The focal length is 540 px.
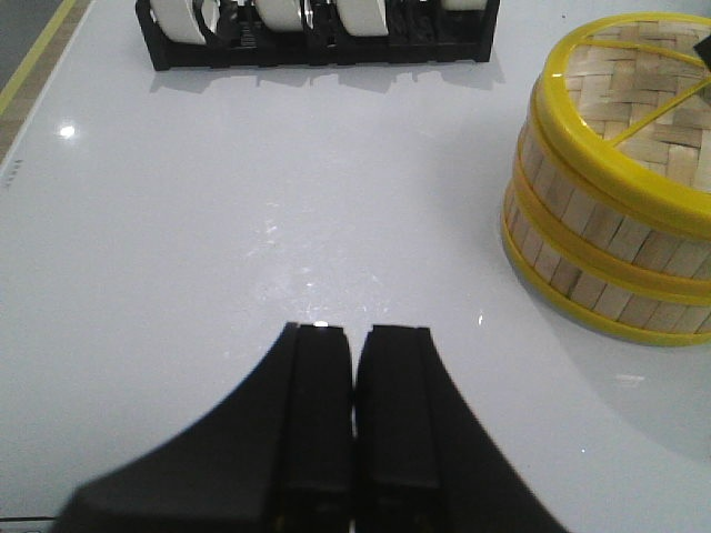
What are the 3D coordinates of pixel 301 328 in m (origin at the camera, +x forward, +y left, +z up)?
(0.113, 0.011, -0.018)

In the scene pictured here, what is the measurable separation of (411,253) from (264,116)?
9.60 inches

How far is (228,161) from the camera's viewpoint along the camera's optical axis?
541 mm

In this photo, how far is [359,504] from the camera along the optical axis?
0.080 m

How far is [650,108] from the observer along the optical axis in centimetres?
34.2

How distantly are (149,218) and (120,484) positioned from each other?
45.7 cm

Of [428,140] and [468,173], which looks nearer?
[468,173]

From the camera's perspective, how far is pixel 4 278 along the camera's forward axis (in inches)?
18.01

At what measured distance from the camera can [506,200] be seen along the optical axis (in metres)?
0.474

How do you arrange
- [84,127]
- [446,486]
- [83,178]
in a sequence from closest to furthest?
[446,486] < [83,178] < [84,127]

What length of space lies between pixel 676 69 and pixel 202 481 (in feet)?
1.295

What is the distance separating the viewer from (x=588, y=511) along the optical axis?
333 millimetres

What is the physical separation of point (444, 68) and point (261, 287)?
36.4cm

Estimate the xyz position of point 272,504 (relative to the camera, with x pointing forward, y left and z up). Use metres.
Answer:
(0.069, 0.010, -0.033)

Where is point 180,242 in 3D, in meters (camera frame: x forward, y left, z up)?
(0.472, 0.152, -0.001)

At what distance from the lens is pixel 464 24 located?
0.638 metres

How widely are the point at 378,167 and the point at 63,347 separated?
1.018ft

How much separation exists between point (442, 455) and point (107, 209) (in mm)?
493

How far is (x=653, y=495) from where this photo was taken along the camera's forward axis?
1.108ft

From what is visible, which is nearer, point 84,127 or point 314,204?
point 314,204

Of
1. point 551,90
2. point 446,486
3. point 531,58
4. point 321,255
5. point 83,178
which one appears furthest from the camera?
point 531,58

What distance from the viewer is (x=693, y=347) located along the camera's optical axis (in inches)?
15.88

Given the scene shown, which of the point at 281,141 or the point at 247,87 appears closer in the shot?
the point at 281,141
